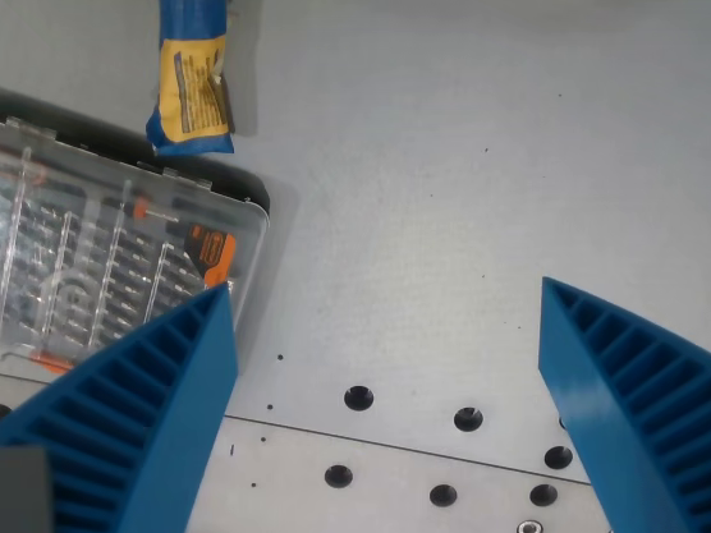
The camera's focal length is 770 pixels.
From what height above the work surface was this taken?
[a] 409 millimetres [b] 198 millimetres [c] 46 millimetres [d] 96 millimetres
[a]
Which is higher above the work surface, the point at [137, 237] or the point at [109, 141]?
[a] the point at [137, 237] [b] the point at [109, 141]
[a]
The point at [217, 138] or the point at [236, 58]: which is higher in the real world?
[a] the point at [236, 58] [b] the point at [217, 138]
[b]
